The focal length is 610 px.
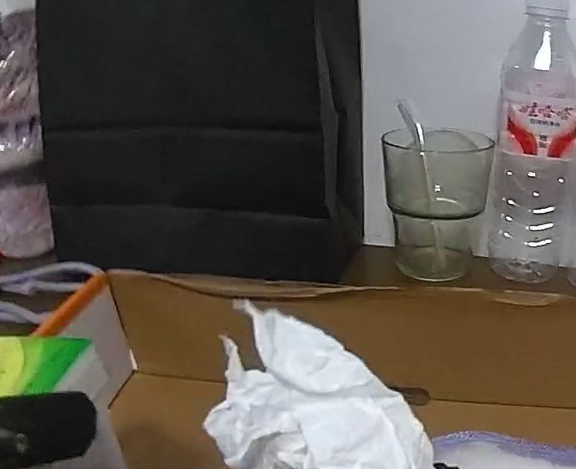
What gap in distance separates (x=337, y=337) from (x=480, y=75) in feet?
0.858

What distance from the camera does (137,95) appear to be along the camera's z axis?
17.67 inches

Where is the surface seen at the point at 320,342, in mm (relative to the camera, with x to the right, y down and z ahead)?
(8, 27, 151)

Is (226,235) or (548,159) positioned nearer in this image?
(548,159)

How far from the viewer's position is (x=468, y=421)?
0.305 metres

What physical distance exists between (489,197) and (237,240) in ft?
0.645

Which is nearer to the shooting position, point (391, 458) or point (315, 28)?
point (391, 458)

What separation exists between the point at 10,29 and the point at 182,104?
20.5cm

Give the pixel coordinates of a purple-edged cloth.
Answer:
(516, 448)

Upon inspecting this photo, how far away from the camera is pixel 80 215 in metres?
0.499

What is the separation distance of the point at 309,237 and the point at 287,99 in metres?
0.100

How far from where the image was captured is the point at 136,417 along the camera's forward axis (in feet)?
1.095

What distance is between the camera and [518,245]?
1.486ft

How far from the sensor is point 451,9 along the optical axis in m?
0.448

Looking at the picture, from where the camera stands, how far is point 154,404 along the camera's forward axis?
342mm

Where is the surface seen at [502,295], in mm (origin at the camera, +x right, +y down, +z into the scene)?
(109, 30, 295)

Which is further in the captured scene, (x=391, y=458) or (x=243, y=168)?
(x=243, y=168)

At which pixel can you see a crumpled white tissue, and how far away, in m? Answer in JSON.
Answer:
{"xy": [336, 431], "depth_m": 0.130}

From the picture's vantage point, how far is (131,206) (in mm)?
482

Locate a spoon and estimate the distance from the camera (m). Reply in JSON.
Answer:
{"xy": [417, 129], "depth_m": 0.489}
